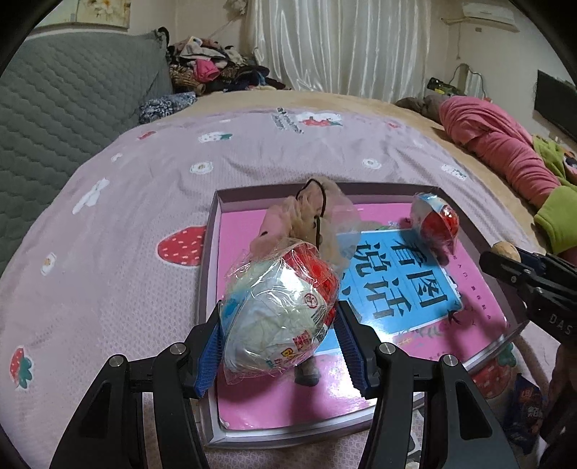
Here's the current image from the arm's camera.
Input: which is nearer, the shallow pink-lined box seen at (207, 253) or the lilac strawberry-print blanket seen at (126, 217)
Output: the shallow pink-lined box
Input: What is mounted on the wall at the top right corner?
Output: An air conditioner
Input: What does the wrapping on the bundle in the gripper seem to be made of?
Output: Clear plastic
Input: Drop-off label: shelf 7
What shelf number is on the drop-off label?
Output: The drop-off label says shelf 7.
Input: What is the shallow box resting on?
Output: The shallow box is on the bed.
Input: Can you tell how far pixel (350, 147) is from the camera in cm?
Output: 37.9 cm
